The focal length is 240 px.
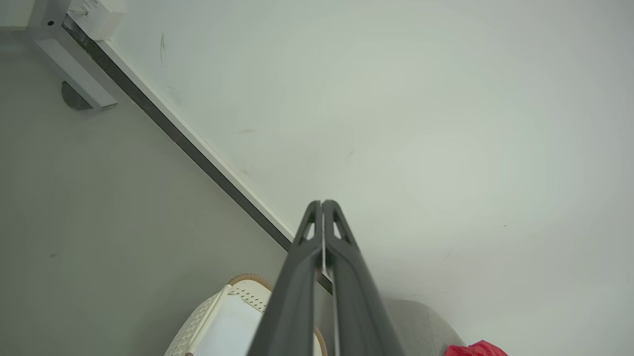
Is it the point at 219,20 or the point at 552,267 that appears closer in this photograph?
the point at 219,20

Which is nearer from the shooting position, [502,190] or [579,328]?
[502,190]

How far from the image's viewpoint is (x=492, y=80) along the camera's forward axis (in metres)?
0.479

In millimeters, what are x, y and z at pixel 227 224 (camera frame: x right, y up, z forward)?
(-256, -96, 671)

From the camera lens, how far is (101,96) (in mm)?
466

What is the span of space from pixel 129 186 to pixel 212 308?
0.336m

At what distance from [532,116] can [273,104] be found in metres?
0.574

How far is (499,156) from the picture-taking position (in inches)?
21.78

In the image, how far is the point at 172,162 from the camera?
624mm

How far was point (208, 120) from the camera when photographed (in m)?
0.618

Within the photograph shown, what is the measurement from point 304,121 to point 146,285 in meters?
0.476

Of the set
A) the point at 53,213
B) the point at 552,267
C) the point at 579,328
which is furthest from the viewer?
the point at 579,328

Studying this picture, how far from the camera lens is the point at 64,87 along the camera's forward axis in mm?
461

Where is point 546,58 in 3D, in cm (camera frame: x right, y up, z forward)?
(44.4, 25.9, 44.4)

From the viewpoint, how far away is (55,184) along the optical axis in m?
0.401

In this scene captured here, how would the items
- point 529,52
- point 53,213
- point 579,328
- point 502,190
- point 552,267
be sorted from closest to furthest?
point 53,213, point 529,52, point 502,190, point 552,267, point 579,328

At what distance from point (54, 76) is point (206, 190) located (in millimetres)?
395

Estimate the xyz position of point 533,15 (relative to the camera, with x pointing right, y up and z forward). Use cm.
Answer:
(39.5, 32.3, 41.4)

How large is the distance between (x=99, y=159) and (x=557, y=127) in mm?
981

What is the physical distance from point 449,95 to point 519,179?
0.282 meters

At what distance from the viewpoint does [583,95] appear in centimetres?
46.2

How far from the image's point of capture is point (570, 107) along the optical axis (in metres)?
0.478

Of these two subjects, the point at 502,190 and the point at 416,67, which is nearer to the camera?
the point at 416,67
